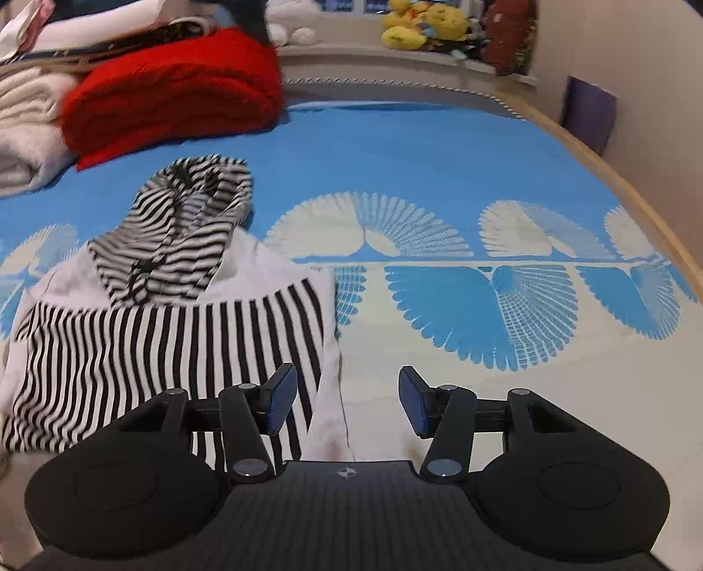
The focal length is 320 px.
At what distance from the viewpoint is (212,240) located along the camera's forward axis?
0.365 meters

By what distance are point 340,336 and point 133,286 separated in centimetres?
24.8

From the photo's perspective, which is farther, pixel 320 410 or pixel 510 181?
pixel 510 181

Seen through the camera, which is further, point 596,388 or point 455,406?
point 596,388

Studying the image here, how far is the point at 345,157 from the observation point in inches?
23.05

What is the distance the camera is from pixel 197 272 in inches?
13.99

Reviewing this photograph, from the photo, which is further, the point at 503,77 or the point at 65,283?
the point at 503,77

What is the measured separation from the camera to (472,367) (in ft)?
0.999

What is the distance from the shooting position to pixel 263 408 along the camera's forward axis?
0.093 m

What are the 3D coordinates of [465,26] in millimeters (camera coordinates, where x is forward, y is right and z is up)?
(895, 456, 1033)

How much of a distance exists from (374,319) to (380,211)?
0.644ft

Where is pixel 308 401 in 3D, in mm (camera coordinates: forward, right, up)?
(270, -33, -91)

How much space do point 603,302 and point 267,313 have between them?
445 millimetres

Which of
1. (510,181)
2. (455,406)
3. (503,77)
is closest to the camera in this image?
(455,406)

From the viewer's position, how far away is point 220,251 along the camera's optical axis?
1.178 feet

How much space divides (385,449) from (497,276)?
0.260 m

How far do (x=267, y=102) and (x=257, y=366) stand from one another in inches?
23.78

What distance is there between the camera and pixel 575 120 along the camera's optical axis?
0.850 metres

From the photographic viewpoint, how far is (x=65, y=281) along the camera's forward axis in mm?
339

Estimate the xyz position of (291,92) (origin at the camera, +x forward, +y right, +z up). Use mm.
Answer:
(894, -177, 639)

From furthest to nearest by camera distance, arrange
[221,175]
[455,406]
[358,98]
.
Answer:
[358,98] > [221,175] > [455,406]

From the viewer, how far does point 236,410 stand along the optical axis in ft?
0.266

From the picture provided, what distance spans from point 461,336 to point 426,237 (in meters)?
0.161
